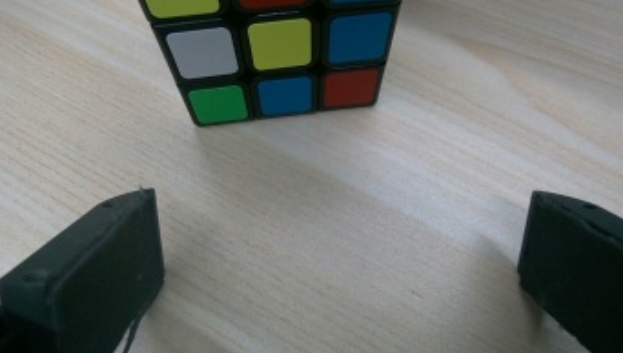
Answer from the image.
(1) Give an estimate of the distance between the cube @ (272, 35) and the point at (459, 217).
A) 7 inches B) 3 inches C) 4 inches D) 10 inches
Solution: B
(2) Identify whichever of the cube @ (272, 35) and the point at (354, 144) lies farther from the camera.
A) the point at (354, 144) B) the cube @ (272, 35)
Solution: A
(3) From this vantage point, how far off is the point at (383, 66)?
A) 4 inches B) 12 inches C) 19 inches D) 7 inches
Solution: A
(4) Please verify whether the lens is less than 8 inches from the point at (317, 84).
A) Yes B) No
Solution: A
